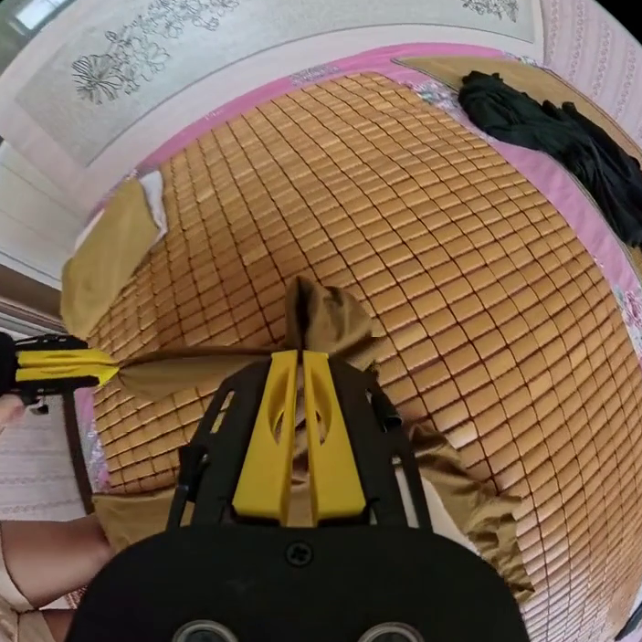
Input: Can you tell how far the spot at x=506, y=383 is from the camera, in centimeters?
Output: approx. 22.6 cm
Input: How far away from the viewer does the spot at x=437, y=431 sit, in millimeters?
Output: approx. 227 mm
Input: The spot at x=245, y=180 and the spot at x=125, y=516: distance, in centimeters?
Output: approx. 60.3 cm
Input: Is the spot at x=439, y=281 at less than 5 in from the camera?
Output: no
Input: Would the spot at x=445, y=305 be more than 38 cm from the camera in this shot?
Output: no
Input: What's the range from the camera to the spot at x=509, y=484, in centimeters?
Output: approx. 19.3 cm
